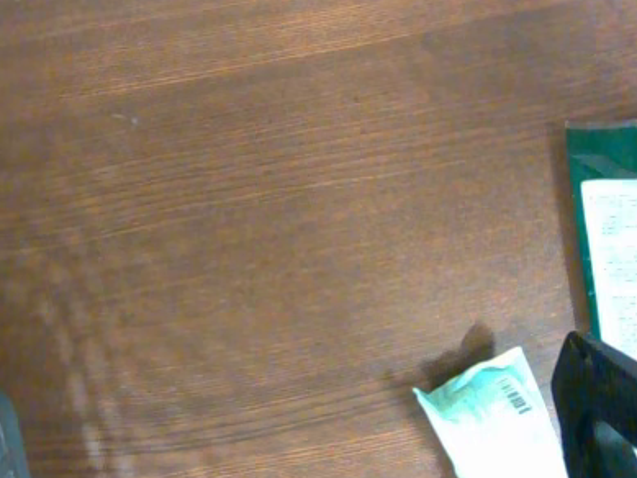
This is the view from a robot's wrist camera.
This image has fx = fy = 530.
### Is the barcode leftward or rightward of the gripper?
Right

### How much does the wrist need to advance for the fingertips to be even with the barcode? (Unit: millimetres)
180 millimetres

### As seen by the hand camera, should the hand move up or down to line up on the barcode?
Down

